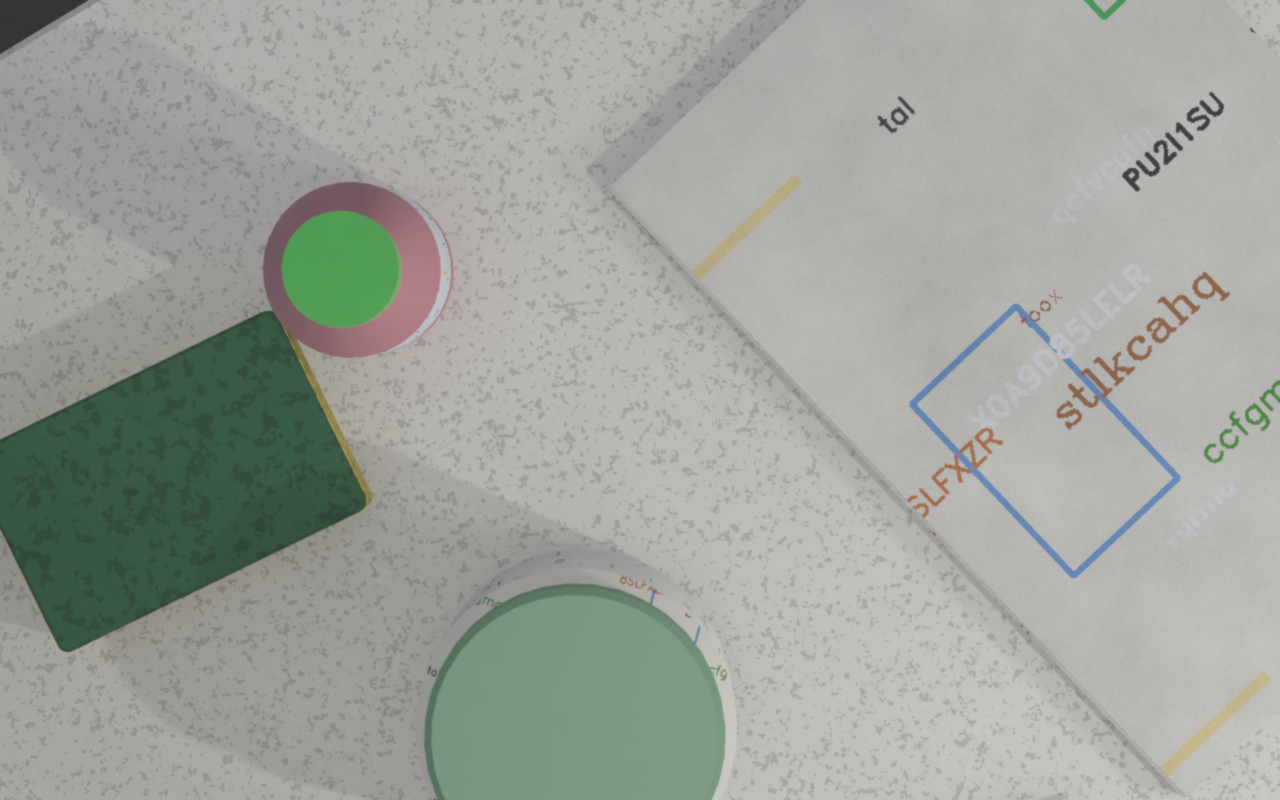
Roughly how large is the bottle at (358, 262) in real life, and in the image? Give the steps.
Physical size ≈ 4.6 cm
Opposite edges: (358, 182), (358, 357)
Size in pixels = 357 - 182 = 175 px
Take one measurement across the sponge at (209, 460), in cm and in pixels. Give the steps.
Physical size ≈ 9.7 cm
Opposite edges: (14, 556), (327, 403)
Size in pixels = sqrt((327 - 14)^2 + (556 - 403)^2) = 348 px
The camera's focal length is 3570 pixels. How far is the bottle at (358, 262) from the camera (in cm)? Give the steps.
Distance from the camera = focal length * physical size / size in pixels = 3570 * 4.6 / 175 = 93.8 cm
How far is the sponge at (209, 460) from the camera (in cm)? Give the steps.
Distance from the camera = focal length * physical size / size in pixels = 3570 * 9.7 / 348 = 99.5 cm
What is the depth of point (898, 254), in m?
1.01
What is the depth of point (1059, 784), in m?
1.02
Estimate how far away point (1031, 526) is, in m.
1.01
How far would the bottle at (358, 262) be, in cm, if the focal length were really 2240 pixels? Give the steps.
Distance from the camera = focal length * physical size / size in pixels = 2240 * 4.6 / 175 = 58.9 cm
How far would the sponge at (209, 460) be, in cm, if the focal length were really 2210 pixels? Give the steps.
Distance from the camera = focal length * physical size / size in pixels = 2210 * 9.7 / 348 = 61.6 cm
